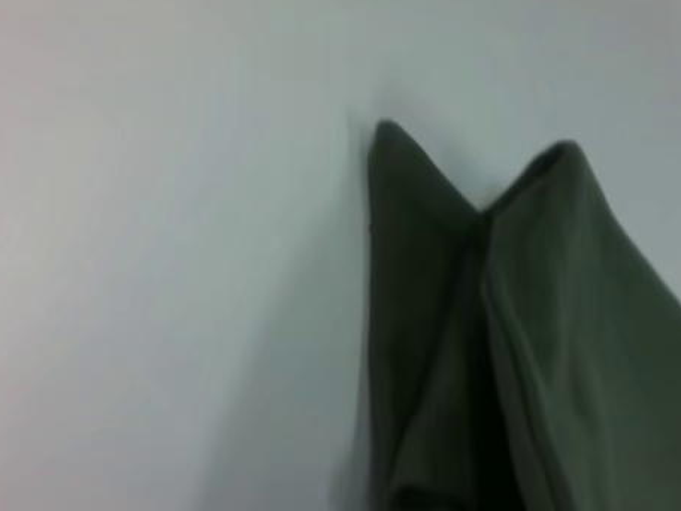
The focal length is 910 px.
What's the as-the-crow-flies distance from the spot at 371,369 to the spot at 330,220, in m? 0.047 metres
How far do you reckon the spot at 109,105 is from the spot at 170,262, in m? 0.043 metres
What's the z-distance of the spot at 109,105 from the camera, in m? 0.230 metres
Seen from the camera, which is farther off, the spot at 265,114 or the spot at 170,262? the spot at 265,114
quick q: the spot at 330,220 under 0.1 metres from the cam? no
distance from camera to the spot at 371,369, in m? 0.259 metres
